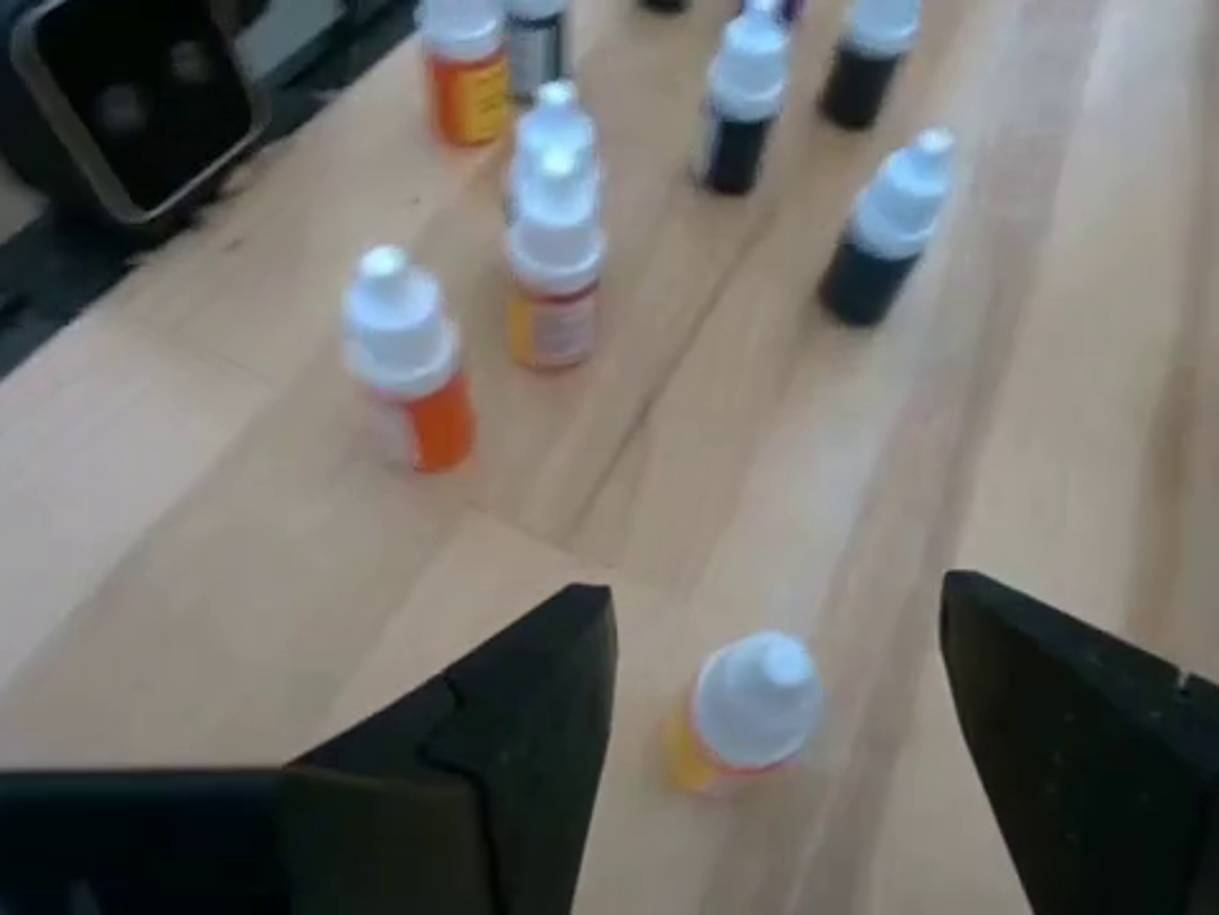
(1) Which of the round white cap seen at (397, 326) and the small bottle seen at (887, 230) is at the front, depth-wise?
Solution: Should be the round white cap.
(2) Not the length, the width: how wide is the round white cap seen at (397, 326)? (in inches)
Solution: 0.6 inches wide.
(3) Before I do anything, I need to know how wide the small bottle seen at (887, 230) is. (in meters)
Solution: Just about 0.017 meters.
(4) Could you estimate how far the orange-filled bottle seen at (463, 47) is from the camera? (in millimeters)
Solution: Roughly 188 millimeters from the viewpoint.
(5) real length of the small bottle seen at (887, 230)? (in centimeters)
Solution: Around 4.8 centimeters, longest side.
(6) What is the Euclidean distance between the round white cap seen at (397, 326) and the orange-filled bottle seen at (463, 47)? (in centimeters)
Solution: Around 9.2 centimeters, point to point.
